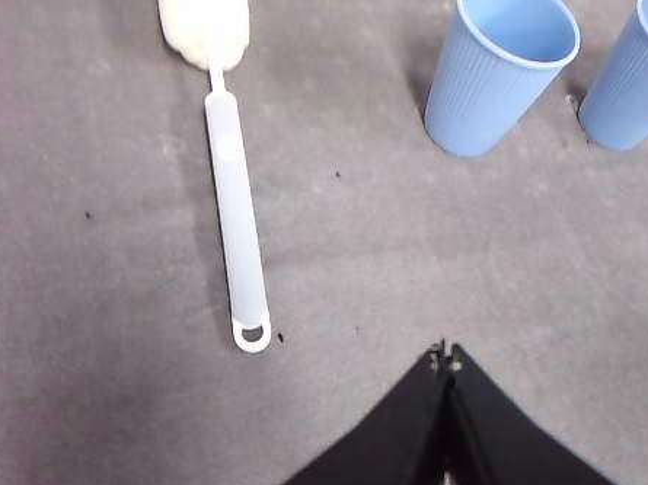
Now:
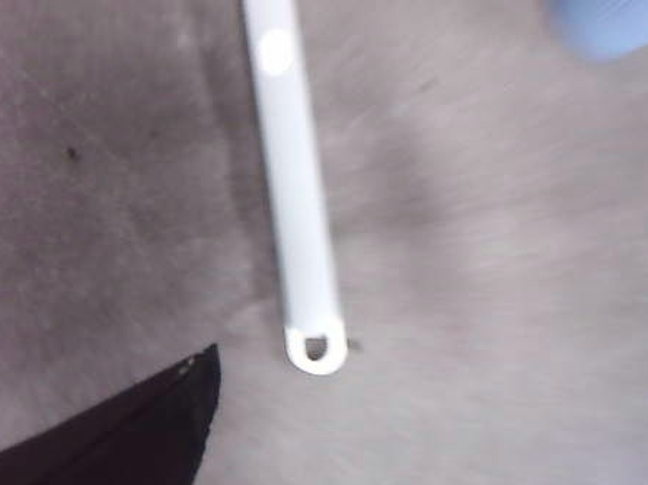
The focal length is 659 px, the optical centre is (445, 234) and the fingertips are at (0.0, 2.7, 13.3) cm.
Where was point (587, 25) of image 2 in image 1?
[448, 132]
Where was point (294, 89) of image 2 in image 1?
[241, 169]
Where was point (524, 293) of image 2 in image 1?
[410, 305]
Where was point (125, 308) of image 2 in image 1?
[118, 307]
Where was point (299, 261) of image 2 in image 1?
[241, 278]
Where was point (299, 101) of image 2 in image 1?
[244, 176]
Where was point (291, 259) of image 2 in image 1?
[236, 277]
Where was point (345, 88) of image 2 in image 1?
[278, 176]
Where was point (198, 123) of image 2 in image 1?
[175, 197]
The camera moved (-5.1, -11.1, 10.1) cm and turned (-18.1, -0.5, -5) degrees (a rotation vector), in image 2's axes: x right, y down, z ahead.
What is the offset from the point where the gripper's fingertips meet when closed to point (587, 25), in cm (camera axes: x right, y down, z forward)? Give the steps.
Same point in image 1: (448, 132)
Lens distortion: small
With the camera's turn undone = (448, 132) rotated by (18.1, 0.5, 5) degrees = (474, -99)
Parallax in y = -99 − 25 = -124 px
Pixels from centre = -99 − 234 = -333 px
Depth = (focal length × move down − pixels from centre × move ahead) / parallax = (659 × (-11.1) − (-333) × 10.1) / (-124) = (-7314.9 − (-3363.3)) / (-124) = -3951.6 / (-124) = 31.9 cm
Right of the camera = (x − centre x) × depth / focal length = (587 − 445) × 31.9 / 659 = 6.9 cm
Down from the camera = (y − centre y) × depth / focal length = (25 − 234) × 31.9 / 659 = -10.1 cm
Offset = (right, down, depth) − fingertips = (6.9, -10.1, 31.9) − (0.0, 2.7, 13.3) = (6.9, -12.8, 18.6) cm
Would the fingertips close on that exact spot? no
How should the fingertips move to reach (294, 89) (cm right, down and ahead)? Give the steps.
Same point in image 1: (241, 169)
Lens distortion: small
With the camera's turn undone = (241, 169) rotated by (18.1, 0.5, 5) degrees = (246, -75)
Parallax in y = -75 − 89 = -164 px
Pixels from centre = -75 − 234 = -309 px
Depth = (focal length × move down − pixels from centre × move ahead) / parallax = (659 × (-11.1) − (-309) × 10.1) / (-164) = (-7314.9 − (-3120.9)) / (-164) = -4194 / (-164) = 25.6 cm
Right of the camera = (x − centre x) × depth / focal length = (294 − 445) × 25.6 / 659 = -5.9 cm
Down from the camera = (y − centre y) × depth / focal length = (89 − 234) × 25.6 / 659 = -5.6 cm
Offset = (right, down, depth) − fingertips = (-5.9, -5.6, 25.6) − (0.0, 2.7, 13.3) = (-5.9, -8.3, 12.3) cm
Would the fingertips close on that exact spot? no
